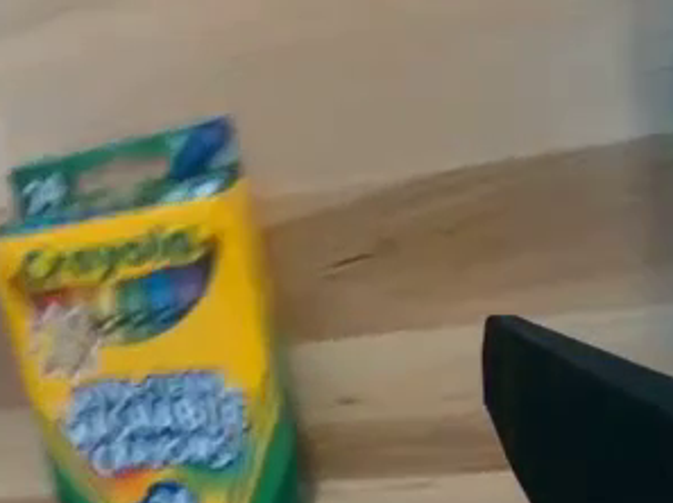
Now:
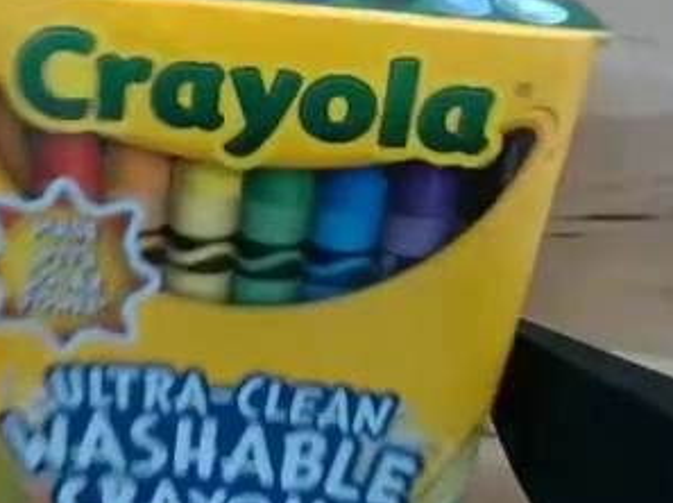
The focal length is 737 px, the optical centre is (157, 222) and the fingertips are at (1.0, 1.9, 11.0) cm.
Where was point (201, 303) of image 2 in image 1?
[117, 345]
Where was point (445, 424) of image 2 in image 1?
[247, 378]
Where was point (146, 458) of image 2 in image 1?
[121, 429]
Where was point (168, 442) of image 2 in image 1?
[126, 418]
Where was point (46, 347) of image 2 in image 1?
[66, 382]
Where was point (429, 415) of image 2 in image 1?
[237, 375]
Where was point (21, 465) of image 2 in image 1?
[72, 446]
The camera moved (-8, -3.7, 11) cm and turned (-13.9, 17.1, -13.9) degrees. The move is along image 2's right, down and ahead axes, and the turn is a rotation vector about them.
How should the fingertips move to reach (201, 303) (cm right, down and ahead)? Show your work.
Same point in image 1: (117, 345)
Lens distortion: small
With the camera's turn undone = (117, 345) rotated by (13.9, -17.1, 13.9) degrees = (-120, 126)
Shift in x = -120 - 201 = -321 px
Pixels from centre = -120 - 157 = -277 px
Depth = (focal length * move right - pixels from centre * move ahead) / shift = (737 * (-8) - (-277) * 11) / (-321) = (-5896 - (-3047)) / (-321) = -2849 / (-321) = 8.9 cm
Right of the camera = (x - centre x) * depth / focal length = (201 - 157) * 8.9 / 737 = 0.5 cm
Down from the camera = (y - centre y) * depth / focal length = (303 - 222) * 8.9 / 737 = 1.0 cm
Offset = (right, down, depth) - fingertips = (0.5, 1.0, 8.9) - (1.0, 1.9, 11.0) = (-0.5, -0.9, -2.1) cm
Would the fingertips close on that exact spot? maybe
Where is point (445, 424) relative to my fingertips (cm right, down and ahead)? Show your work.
Same point in image 1: (247, 378)
Lens distortion: small
With the camera's turn undone = (247, 378) rotated by (13.9, -17.1, 13.9) degrees = (8, 188)
Shift in x = 8 - 445 = -437 px
Pixels from centre = 8 - 157 = -149 px
Depth = (focal length * move right - pixels from centre * move ahead) / shift = (737 * (-8) - (-149) * 11) / (-437) = (-5896 - (-1639)) / (-437) = -4257 / (-437) = 9.7 cm
Right of the camera = (x - centre x) * depth / focal length = (445 - 157) * 9.7 / 737 = 3.8 cm
Down from the camera = (y - centre y) * depth / focal length = (424 - 222) * 9.7 / 737 = 2.7 cm
Offset = (right, down, depth) - fingertips = (3.8, 2.7, 9.7) - (1.0, 1.9, 11.0) = (2.8, 0.8, -1.3) cm
Would the fingertips close on that exact spot? maybe
